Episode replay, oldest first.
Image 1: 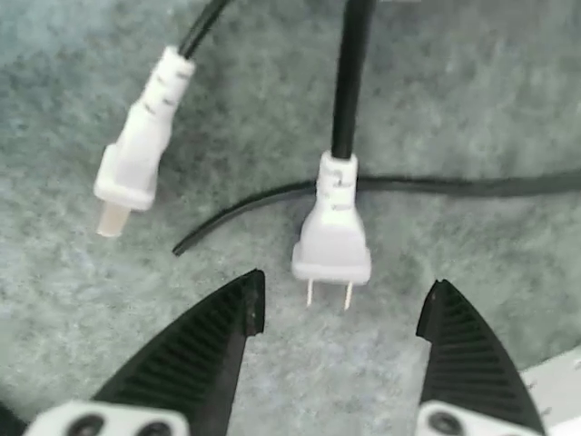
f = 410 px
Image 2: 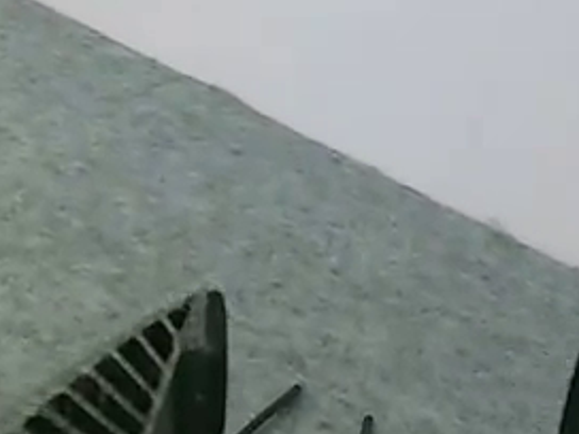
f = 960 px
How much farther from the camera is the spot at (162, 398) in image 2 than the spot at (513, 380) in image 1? 2.8 centimeters
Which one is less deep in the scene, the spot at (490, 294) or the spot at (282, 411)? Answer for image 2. the spot at (282, 411)
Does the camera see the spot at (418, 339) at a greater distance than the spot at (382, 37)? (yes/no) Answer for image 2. no
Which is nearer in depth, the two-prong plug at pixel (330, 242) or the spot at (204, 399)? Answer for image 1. the spot at (204, 399)
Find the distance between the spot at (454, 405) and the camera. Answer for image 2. 39.4 centimeters
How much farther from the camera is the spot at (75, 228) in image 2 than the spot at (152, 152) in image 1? 33.2 centimeters
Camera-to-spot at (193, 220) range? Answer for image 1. 13.4 centimeters
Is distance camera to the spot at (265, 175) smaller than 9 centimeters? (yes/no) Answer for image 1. no
